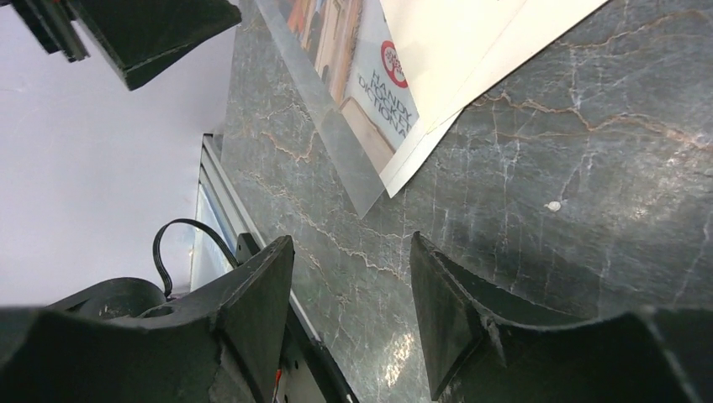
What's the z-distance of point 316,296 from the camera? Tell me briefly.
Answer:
Maybe 252 mm.
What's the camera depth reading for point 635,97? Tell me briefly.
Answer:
98 mm, roughly.
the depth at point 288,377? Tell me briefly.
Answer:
Point 288,377 sits about 270 mm away.
